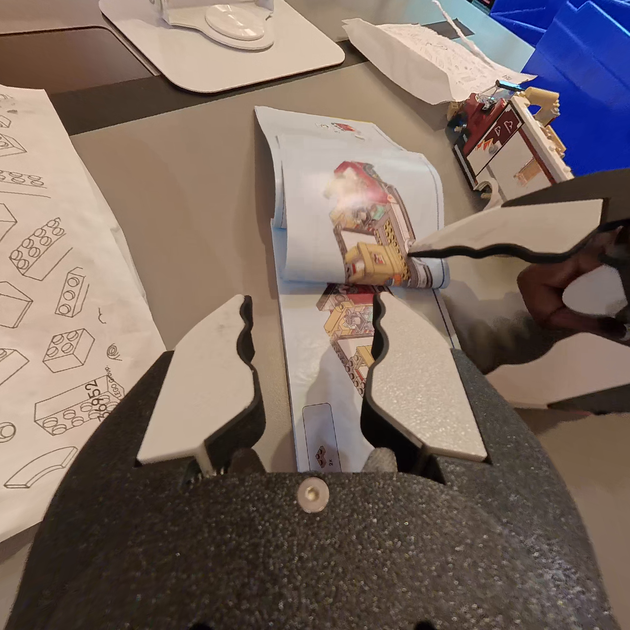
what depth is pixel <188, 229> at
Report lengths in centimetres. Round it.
19 centimetres
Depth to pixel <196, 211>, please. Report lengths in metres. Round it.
0.19 metres
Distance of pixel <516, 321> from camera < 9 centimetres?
no
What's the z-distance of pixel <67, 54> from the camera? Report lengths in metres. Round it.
0.23 metres
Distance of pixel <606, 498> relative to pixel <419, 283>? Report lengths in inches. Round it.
7 inches
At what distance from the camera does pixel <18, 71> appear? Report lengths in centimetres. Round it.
21 centimetres
